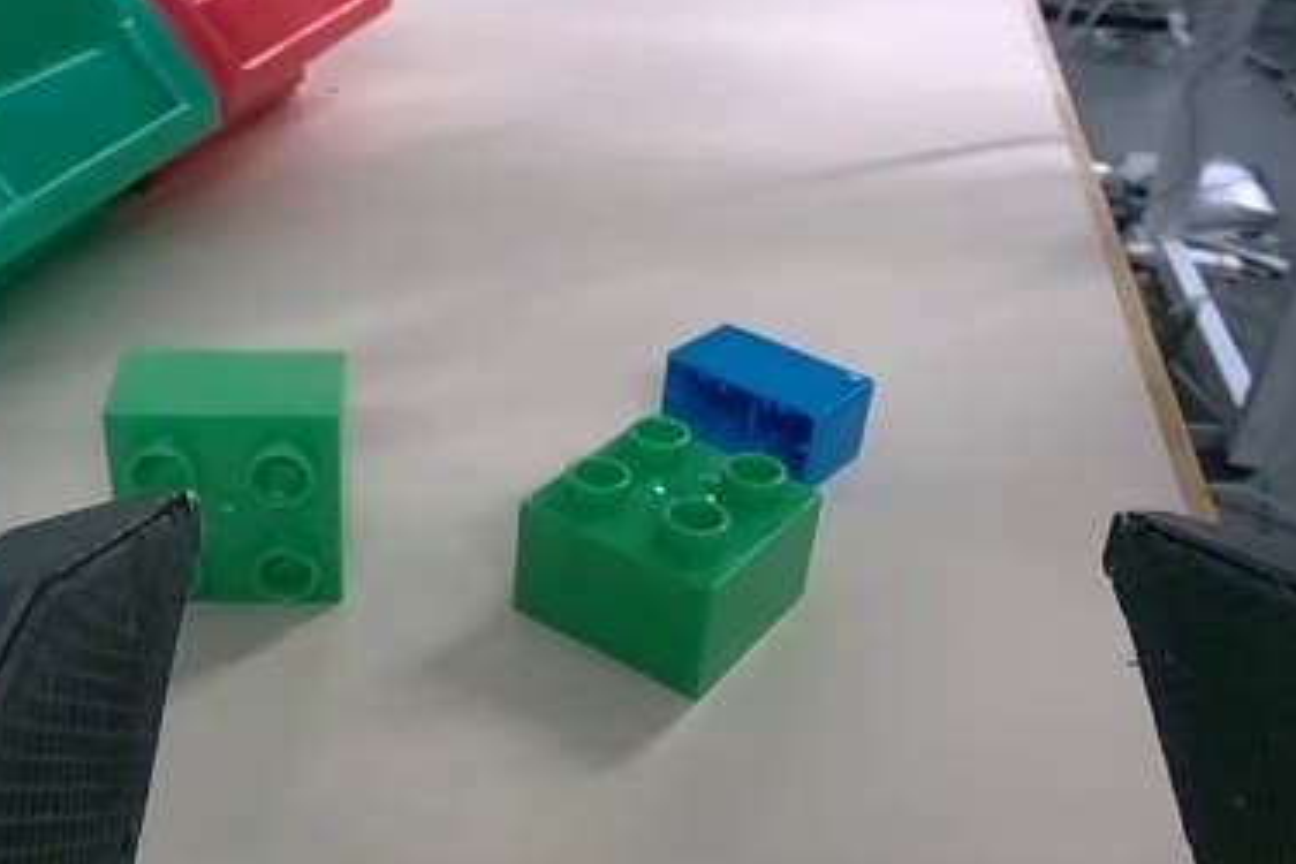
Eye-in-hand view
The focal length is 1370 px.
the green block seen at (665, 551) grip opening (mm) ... 40
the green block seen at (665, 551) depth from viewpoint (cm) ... 18.5
